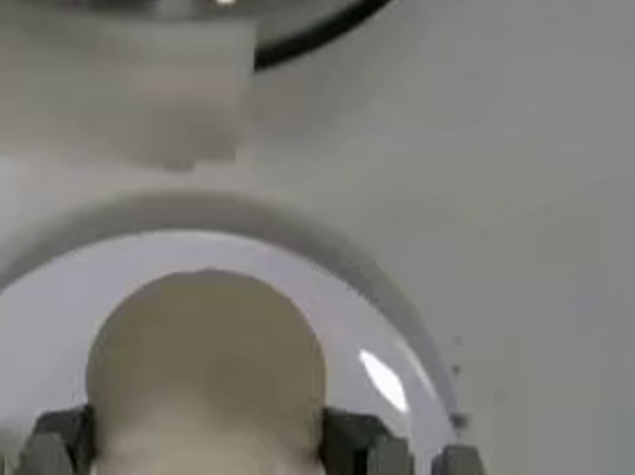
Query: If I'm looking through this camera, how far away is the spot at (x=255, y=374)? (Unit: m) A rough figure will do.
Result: 0.23 meters.
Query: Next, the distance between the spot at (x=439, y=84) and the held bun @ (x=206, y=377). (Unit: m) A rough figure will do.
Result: 0.31 meters.
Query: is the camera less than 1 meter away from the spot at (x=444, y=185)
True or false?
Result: True.
